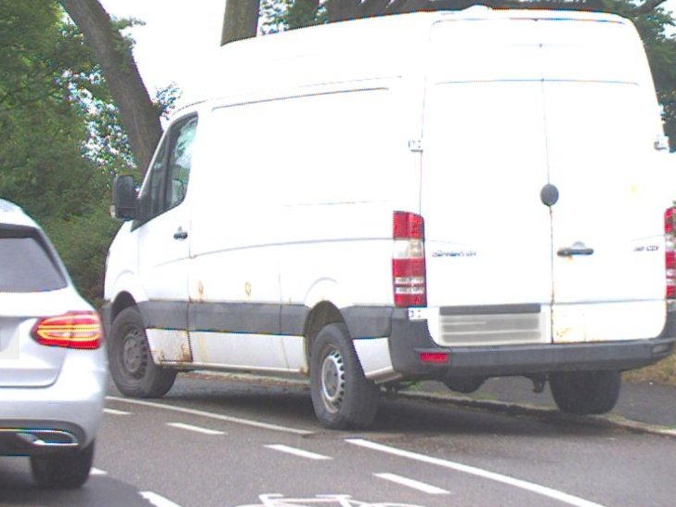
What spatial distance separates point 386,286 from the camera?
19784 millimetres

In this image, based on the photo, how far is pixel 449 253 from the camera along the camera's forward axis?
756 inches

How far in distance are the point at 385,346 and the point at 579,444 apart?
1.73 m

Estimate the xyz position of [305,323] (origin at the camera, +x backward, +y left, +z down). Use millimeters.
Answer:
(-21053, 214, 462)

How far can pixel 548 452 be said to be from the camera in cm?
1863

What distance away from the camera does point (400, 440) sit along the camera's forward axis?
19002 mm

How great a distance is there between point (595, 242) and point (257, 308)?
10.3 ft

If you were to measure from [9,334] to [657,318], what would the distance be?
6378 millimetres

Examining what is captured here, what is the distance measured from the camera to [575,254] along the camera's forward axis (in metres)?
19.5

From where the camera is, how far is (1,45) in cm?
4092

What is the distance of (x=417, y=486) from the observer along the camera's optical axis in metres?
16.1

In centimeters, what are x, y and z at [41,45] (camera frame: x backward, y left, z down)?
(-4027, 376, -262)

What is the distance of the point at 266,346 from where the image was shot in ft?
71.1

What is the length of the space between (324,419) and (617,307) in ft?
7.42

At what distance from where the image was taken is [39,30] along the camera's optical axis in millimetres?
39356

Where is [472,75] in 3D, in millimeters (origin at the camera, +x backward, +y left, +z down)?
(-19362, -815, -1076)
